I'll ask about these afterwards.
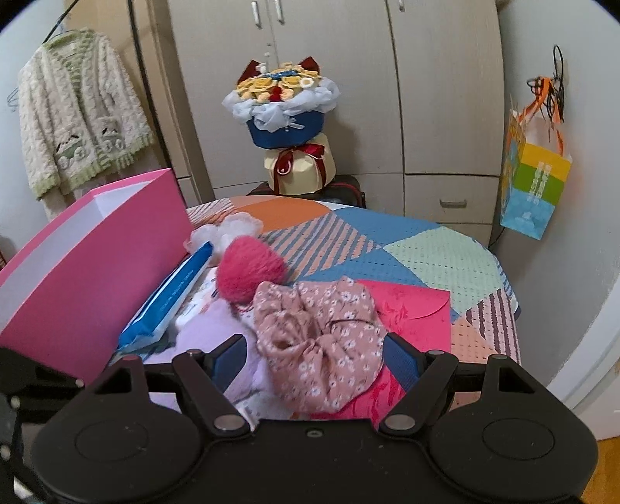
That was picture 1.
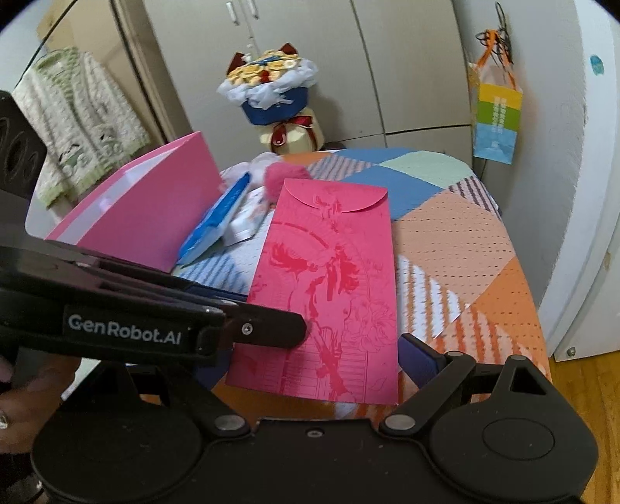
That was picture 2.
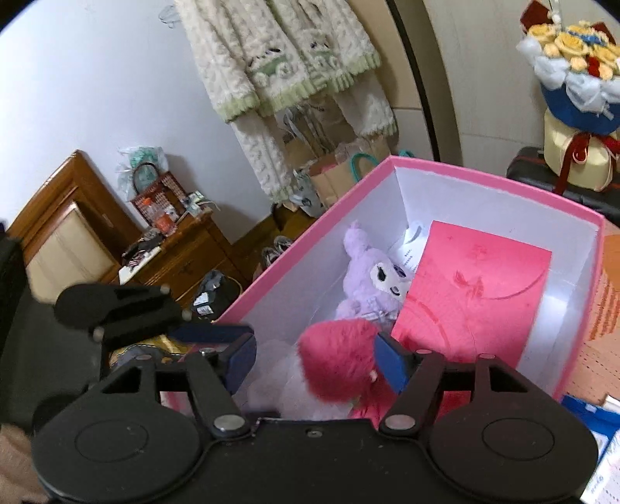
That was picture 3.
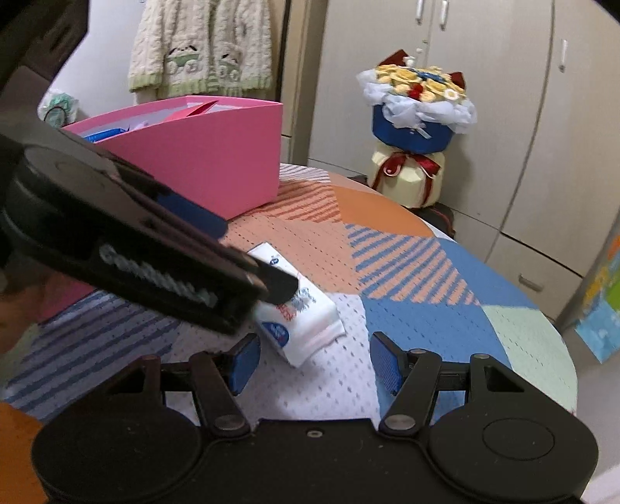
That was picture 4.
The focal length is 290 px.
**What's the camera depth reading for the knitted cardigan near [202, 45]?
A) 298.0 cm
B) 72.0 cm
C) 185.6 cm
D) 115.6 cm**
B) 72.0 cm

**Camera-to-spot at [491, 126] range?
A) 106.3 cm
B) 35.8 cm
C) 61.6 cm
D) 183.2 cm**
C) 61.6 cm

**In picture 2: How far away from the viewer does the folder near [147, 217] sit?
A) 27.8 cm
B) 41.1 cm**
A) 27.8 cm

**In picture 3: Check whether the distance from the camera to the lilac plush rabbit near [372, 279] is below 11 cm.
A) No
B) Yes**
A) No

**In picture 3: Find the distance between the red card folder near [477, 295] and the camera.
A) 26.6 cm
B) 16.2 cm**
B) 16.2 cm

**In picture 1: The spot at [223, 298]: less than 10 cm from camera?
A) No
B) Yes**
A) No

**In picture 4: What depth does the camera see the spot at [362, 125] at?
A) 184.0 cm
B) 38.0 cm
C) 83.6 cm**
C) 83.6 cm

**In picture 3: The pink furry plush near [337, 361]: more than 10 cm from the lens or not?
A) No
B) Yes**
B) Yes

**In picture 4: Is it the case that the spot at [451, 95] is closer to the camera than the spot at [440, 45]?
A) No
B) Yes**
B) Yes

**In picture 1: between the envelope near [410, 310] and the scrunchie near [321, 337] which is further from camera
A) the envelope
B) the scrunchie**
A) the envelope

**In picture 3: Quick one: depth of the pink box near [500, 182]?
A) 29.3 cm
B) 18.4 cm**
B) 18.4 cm

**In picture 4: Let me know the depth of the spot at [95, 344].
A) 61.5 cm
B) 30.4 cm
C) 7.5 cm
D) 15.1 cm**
D) 15.1 cm

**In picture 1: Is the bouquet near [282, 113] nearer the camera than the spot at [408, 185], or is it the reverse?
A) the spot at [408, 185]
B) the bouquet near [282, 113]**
B) the bouquet near [282, 113]

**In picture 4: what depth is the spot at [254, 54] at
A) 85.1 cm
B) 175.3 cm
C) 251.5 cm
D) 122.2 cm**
A) 85.1 cm

